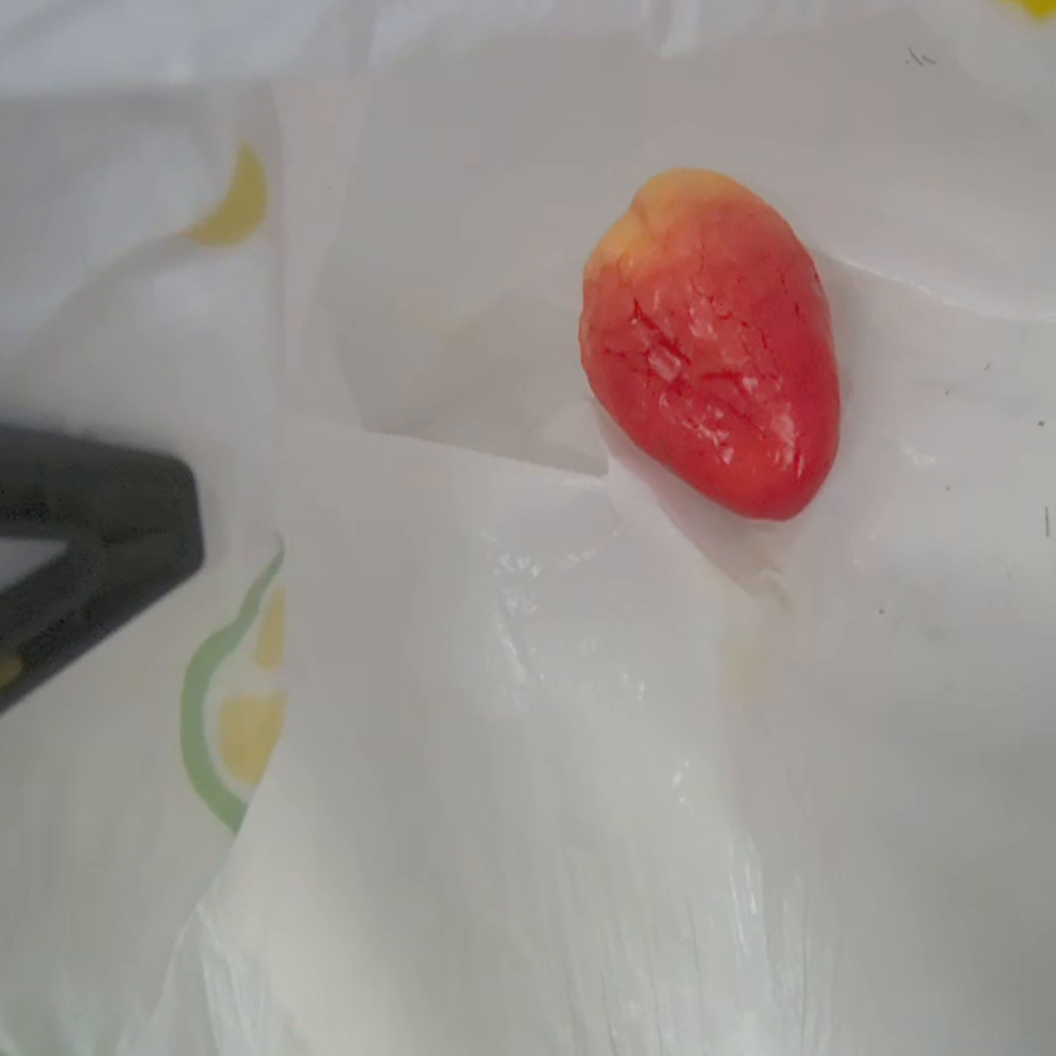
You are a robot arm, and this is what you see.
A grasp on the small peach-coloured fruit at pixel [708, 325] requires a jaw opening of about 72 mm.
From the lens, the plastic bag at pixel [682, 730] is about 204 mm away.
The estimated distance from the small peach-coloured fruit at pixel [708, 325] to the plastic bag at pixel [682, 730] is 87 mm.
